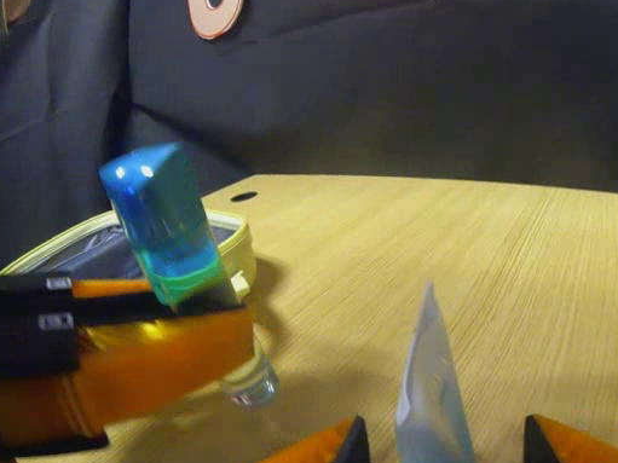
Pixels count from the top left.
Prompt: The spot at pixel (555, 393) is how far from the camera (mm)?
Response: Approx. 185 mm.

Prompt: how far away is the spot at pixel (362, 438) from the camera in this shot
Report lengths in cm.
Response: Approx. 13.3 cm.

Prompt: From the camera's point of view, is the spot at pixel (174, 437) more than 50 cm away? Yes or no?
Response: No.

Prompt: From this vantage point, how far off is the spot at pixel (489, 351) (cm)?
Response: Approx. 23.8 cm.

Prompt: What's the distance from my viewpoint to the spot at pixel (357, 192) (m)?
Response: Approx. 0.621 m.

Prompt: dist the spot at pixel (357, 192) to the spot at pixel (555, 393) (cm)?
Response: Approx. 47.6 cm.

